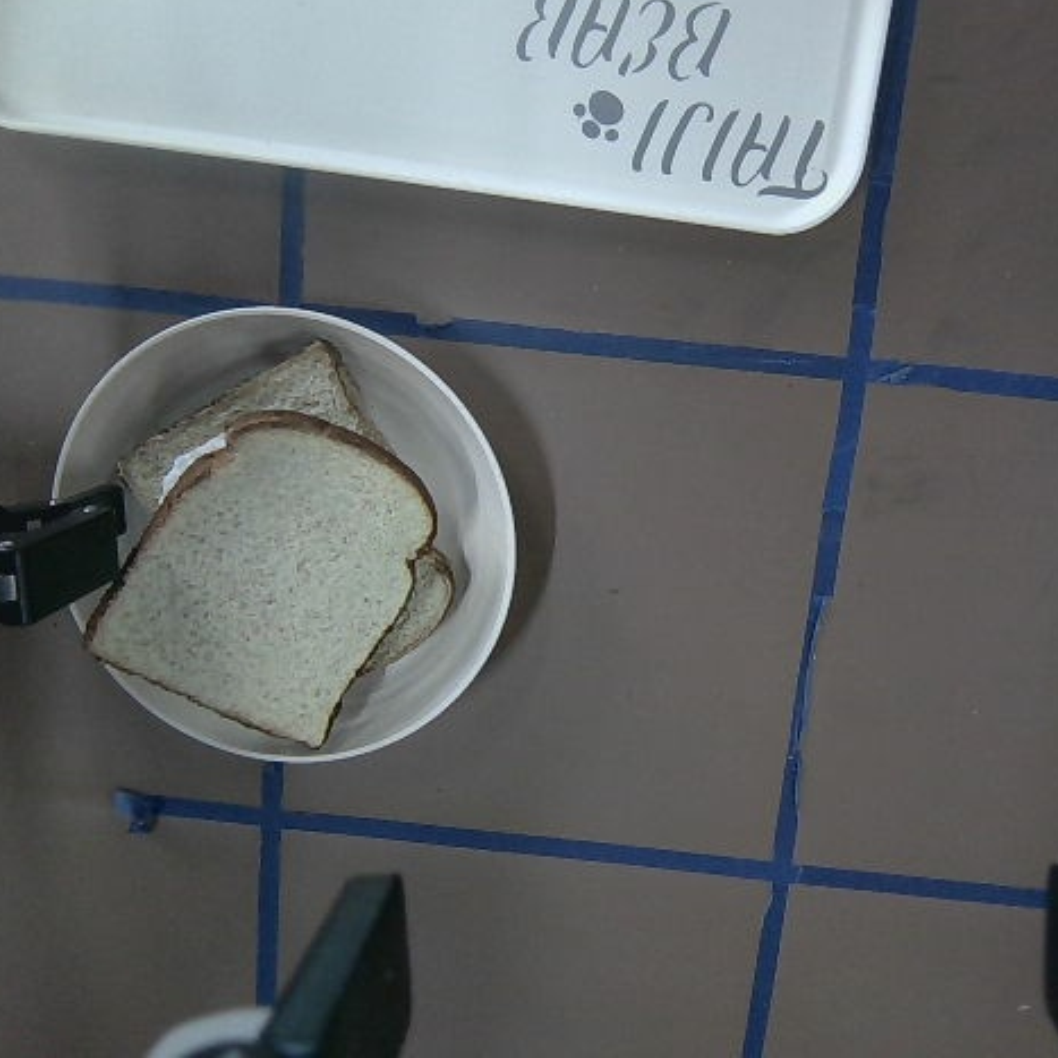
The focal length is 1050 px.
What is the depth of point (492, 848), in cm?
50.3
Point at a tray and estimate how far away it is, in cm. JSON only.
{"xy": [653, 94], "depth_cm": 42.8}
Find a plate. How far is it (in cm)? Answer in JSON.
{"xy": [180, 368], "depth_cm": 44.6}
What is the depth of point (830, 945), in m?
0.506
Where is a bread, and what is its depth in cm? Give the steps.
Pixel: (266, 576)
Opposite edges: (195, 699), (353, 432)
Span in pixels = √((353 - 195)² + (699 - 432)²) = 310 px
Actual span ≈ 13.3 cm
Depth = focal length × actual span / span in pixels = 1050 × 13.3 / 310 = 45.0 cm
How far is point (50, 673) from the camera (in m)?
0.493
